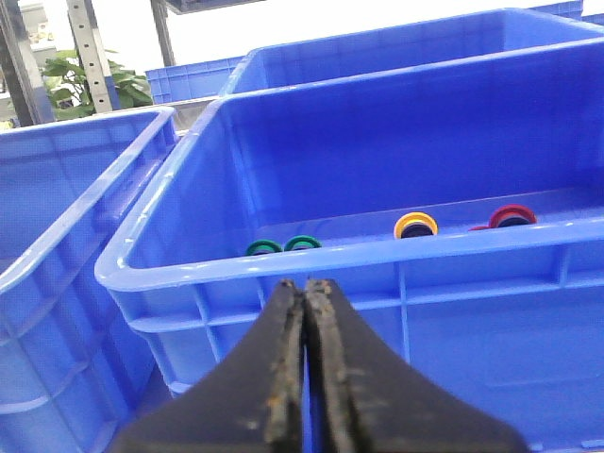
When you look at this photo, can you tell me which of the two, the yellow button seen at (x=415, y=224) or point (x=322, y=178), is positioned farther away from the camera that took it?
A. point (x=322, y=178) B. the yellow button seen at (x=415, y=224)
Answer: A. point (x=322, y=178)
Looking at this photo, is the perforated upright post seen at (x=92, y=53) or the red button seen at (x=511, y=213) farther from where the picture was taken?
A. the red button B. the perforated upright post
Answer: B. the perforated upright post
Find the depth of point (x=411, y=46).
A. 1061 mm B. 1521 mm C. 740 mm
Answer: C. 740 mm
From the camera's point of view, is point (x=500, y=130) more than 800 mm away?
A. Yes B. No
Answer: B. No
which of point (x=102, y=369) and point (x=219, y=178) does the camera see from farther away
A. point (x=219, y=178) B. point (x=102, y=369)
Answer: A. point (x=219, y=178)
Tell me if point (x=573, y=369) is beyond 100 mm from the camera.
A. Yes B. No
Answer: A. Yes
